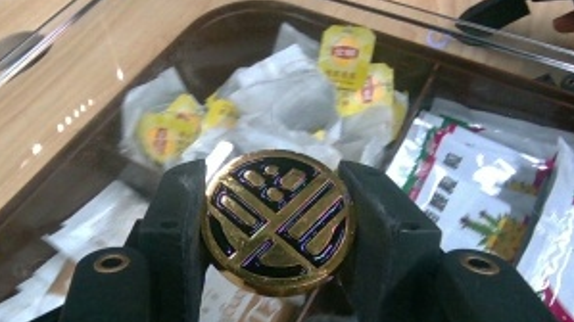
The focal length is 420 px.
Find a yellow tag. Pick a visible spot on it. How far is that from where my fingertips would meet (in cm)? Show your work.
Where the fingertips would meet: pixel (267, 210), depth ≈ 11.4 cm
Yellow tag: pixel (350, 41), depth ≈ 22.4 cm
Ahead = object depth - fingertip depth = 22.4 - 11.4 = 11.0 cm
Right of the fingertips ≈ 5.4 cm
Down from the fingertips ≈ -8.4 cm
Total distance = √(ahead² + right² + down²) = √(11.0² + 5.4² + (-8.4)²) = 14.9 cm
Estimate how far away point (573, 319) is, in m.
0.146
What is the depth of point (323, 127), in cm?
22.1
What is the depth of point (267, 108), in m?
0.198
